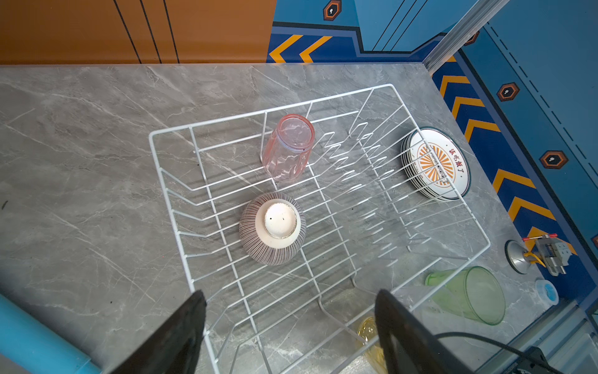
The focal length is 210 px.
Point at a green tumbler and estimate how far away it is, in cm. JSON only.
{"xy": [474, 299], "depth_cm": 34.1}
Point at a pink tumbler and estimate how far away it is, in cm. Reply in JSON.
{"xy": [287, 151], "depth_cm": 31.9}
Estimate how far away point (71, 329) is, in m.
0.268
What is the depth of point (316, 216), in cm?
41.0
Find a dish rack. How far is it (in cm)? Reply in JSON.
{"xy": [287, 313], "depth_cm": 34.2}
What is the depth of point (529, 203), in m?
0.573
